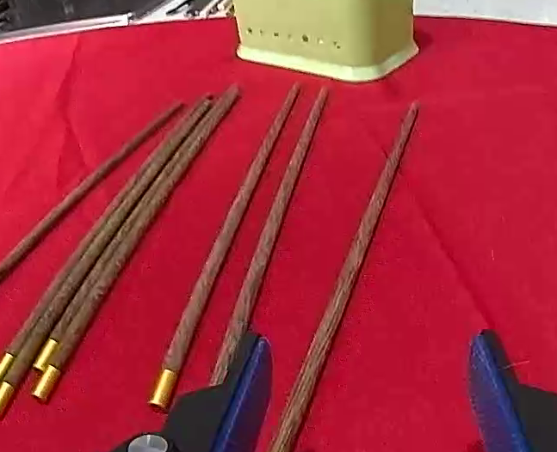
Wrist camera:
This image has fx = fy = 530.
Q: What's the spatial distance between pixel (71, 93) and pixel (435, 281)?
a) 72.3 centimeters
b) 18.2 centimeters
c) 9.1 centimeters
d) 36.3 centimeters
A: d)
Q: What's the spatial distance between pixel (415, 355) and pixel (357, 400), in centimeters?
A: 2.9 centimeters
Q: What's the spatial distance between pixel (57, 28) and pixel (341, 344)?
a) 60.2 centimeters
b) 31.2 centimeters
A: a)
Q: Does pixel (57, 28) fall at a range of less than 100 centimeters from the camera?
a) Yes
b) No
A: a)
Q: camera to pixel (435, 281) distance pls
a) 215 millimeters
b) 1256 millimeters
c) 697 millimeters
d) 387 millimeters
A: a)
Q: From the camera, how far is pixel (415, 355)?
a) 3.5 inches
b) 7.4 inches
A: b)
